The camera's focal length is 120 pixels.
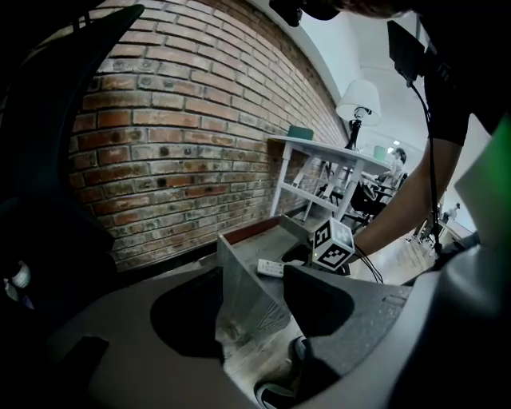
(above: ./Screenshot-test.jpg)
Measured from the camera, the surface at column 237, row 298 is 0.319 meters away.
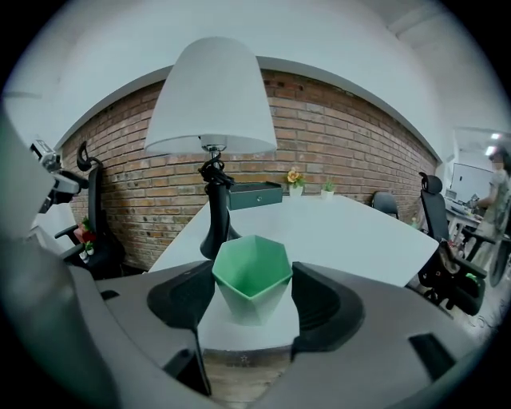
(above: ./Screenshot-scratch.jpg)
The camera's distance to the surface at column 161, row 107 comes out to 0.093 meters.
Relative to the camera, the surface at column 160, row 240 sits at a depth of 0.725 meters.
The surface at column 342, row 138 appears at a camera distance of 0.599 meters.
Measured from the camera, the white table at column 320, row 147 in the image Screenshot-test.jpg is 0.498 meters away.
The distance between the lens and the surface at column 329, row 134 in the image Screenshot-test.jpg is 1.258 meters.
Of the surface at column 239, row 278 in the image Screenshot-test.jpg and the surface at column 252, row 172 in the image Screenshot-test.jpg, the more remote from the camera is the surface at column 252, row 172 in the image Screenshot-test.jpg.
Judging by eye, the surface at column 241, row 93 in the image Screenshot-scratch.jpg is 0.108 meters from the camera.
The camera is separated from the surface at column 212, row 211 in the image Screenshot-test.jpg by 0.621 meters.
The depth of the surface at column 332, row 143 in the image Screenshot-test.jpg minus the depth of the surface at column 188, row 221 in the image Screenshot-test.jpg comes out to 0.910 meters.
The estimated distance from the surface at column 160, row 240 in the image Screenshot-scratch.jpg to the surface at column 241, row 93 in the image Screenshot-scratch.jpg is 0.977 meters.
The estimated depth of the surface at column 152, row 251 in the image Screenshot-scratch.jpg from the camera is 0.750 meters.
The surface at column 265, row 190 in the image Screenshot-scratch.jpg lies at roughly 0.497 meters from the camera.
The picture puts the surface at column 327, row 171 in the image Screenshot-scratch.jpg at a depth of 0.658 meters.
